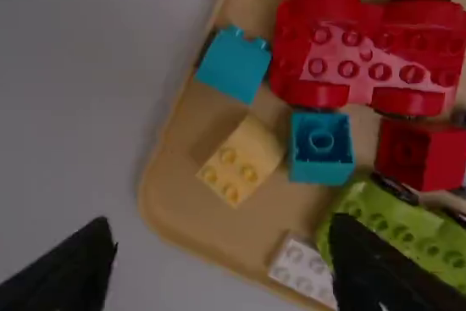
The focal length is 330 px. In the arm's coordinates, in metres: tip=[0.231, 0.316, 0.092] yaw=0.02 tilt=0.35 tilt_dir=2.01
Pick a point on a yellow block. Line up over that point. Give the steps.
Yellow block: at (241, 162)
Spot straight below the gripper: (246, 148)
Gap right in the picture ≈ -0.003 m
Gap up in the picture ≈ -0.008 m
Picture right, in the arm's axes = (cos(yaw), sin(yaw)) = (cos(0.02), sin(0.02)) = (1.000, 0.020)
Picture up, in the arm's axes = (-sin(yaw), cos(yaw)) = (-0.020, 1.000)
Move = gap right * picture right + gap up * picture up = -0.003 * (1.000, 0.020) + (-0.008) * (-0.020, 1.000) = (-0.003, -0.008) m
Target = tip + move = (0.231, 0.316) + (-0.003, -0.008) = (0.228, 0.308) m
Length of the move = sqrt((-0.003)^2 + (-0.008)^2) = 0.009 m
Lined up before moving (within 0.02 m)? 0.009 < 0.02, so yes
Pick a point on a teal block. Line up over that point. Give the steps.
Teal block: at (321, 148)
Spot straight below the gripper: (246, 148)
Gap right in the picture ≈ 0.042 m
Gap up in the picture ≈ 0.002 m
Picture right, in the arm's axes = (cos(yaw), sin(yaw)) = (cos(0.02), sin(0.02)) = (1.000, 0.020)
Picture up, in the arm's axes = (-sin(yaw), cos(yaw)) = (-0.020, 1.000)
Move = gap right * picture right + gap up * picture up = 0.042 * (1.000, 0.020) + 0.002 * (-0.020, 1.000) = (0.042, 0.003) m
Target = tip + move = (0.231, 0.316) + (0.042, 0.003) = (0.273, 0.319) m
Length of the move = sqrt(0.042^2 + 0.003^2) = 0.042 m
Lined up before moving (within 0.02 m)? 0.042 >= 0.02, so no
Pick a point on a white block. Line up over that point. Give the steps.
White block: at (302, 272)
Spot straight below the gripper: (246, 148)
Gap right in the picture ≈ 0.036 m
Gap up in the picture ≈ -0.086 m
Picture right, in the arm's axes = (cos(yaw), sin(yaw)) = (cos(0.02), sin(0.02)) = (1.000, 0.020)
Picture up, in the arm's axes = (-sin(yaw), cos(yaw)) = (-0.020, 1.000)
Move = gap right * picture right + gap up * picture up = 0.036 * (1.000, 0.020) + (-0.086) * (-0.020, 1.000) = (0.038, -0.085) m
Target = tip + move = (0.231, 0.316) + (0.038, -0.085) = (0.269, 0.231) m
Length of the move = sqrt(0.038^2 + (-0.085)^2) = 0.093 m
Lined up before moving (within 0.02 m)? 0.093 >= 0.02, so no
